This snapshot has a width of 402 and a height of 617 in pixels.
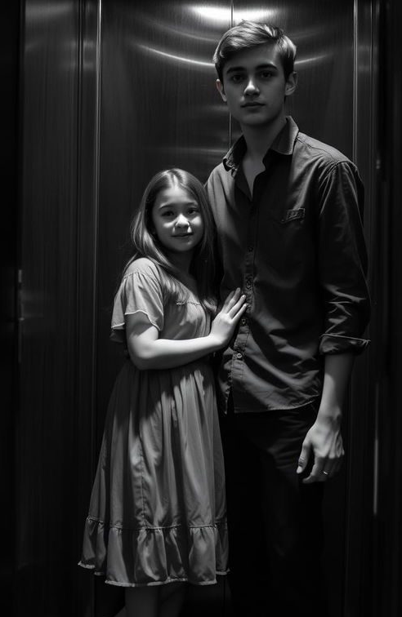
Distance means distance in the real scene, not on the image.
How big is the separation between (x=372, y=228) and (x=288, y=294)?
1.57 feet

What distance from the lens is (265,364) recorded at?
1.87m

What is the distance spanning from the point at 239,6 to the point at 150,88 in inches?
13.7

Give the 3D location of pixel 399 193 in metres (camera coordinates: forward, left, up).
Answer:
(1.19, -0.29, 0.17)

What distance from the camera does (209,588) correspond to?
2.32 meters

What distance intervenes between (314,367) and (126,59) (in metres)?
1.11

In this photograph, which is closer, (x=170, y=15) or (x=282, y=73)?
(x=282, y=73)

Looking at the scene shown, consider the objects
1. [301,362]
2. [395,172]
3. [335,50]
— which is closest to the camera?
[395,172]

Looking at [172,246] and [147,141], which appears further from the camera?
[147,141]

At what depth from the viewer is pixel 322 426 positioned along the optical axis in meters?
1.78

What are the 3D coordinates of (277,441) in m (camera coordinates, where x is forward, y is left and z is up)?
(1.86, -0.18, -0.31)

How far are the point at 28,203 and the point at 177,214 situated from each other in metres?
0.39

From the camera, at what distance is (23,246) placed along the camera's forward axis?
1718 millimetres

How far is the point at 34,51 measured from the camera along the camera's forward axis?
183cm

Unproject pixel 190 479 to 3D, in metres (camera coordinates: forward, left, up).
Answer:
(1.91, 0.02, -0.41)

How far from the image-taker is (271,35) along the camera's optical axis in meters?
1.89

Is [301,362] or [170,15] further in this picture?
[170,15]

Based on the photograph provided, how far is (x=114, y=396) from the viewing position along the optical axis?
2.02m

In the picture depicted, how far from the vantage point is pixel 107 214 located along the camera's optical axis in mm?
2360

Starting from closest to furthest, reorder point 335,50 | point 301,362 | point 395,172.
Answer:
point 395,172
point 301,362
point 335,50

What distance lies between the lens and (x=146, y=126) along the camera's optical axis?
2.36 metres

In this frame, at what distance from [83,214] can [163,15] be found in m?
0.62

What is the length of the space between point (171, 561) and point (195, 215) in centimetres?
85
